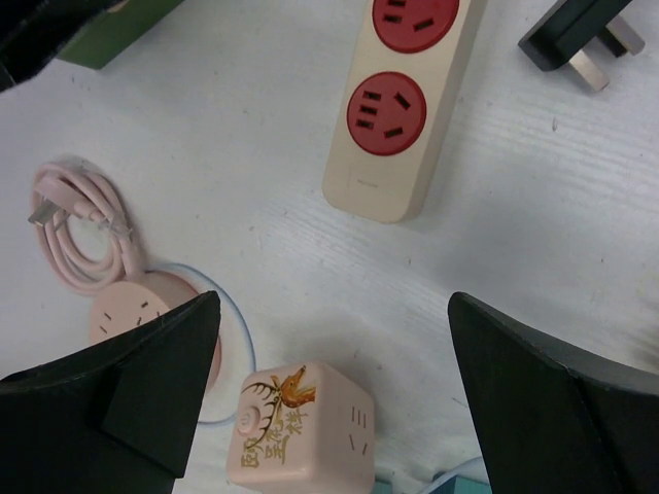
Suppose the black plug seen at (554, 43) is dragged straight away from the beige power strip seen at (415, 43). Which way does it move in the camera's view, right or left?
right

To keep the black plug seen at (554, 43) in the shot while discarding one half, left or right, which half goes?
left

